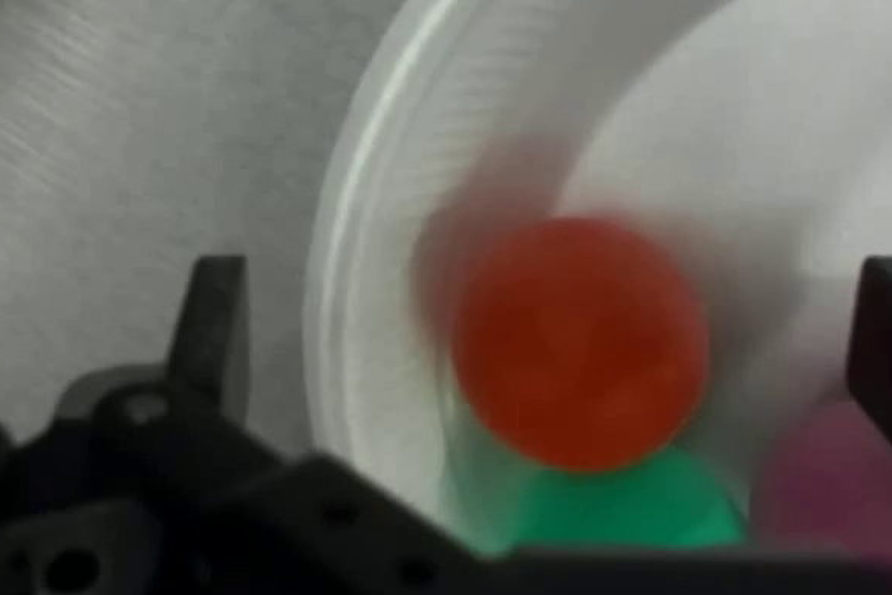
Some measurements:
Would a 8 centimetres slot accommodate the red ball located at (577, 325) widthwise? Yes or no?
yes
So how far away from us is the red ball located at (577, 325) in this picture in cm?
16.6
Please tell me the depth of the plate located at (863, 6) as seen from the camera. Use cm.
17.0
